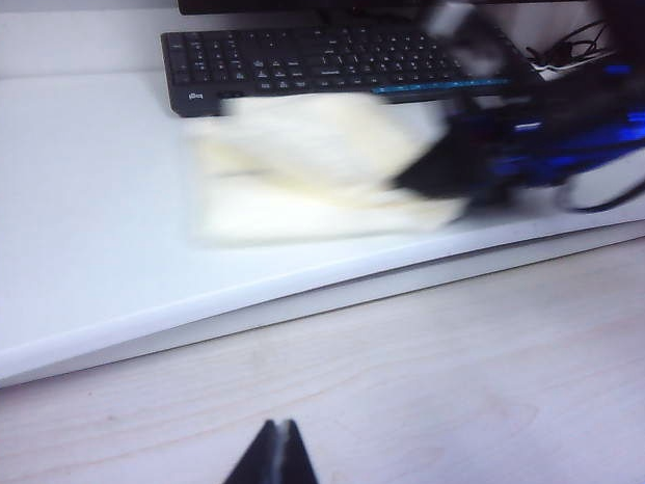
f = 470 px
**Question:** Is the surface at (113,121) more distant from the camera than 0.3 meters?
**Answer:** yes

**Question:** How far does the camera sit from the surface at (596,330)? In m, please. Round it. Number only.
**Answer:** 0.31

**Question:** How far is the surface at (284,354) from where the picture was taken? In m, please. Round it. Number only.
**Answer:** 0.28

